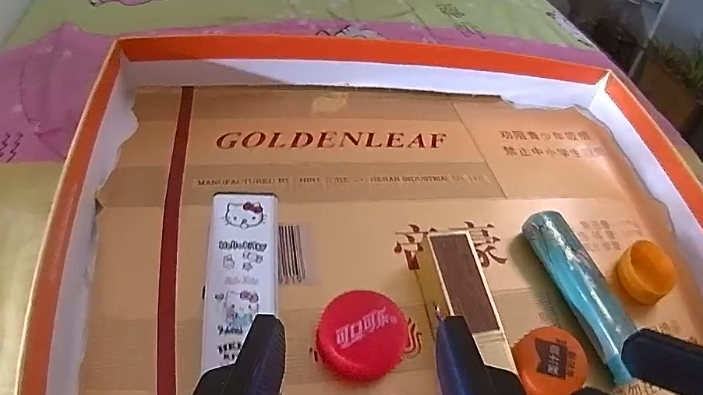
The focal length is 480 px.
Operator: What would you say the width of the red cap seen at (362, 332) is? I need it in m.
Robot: About 0.029 meters across.
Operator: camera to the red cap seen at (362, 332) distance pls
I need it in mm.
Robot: 149 millimeters.
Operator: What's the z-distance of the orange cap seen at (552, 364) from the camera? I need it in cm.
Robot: About 15.2 centimeters.
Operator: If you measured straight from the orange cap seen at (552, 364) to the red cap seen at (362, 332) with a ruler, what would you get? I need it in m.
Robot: approx 0.068 meters
